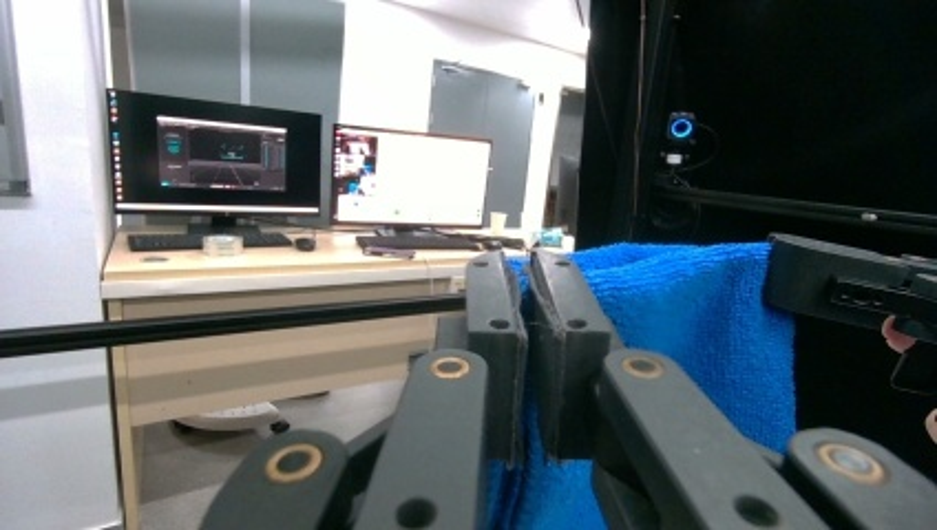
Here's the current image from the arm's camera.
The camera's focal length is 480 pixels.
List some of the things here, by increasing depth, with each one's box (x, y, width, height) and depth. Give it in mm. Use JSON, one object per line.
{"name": "wooden desk", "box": [102, 232, 375, 298], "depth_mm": 1231}
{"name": "tape roll", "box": [203, 234, 40, 22], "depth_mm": 1317}
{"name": "black keyboard", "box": [128, 232, 164, 20], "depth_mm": 1508}
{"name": "black computer mouse", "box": [294, 236, 22, 16], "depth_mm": 1508}
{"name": "black computer monitor", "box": [106, 88, 217, 144], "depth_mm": 1527}
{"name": "black keyboard", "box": [356, 234, 124, 16], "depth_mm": 1667}
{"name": "black computer monitor", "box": [331, 124, 162, 108], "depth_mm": 1778}
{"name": "black computer monitor", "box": [555, 155, 24, 79], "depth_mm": 2599}

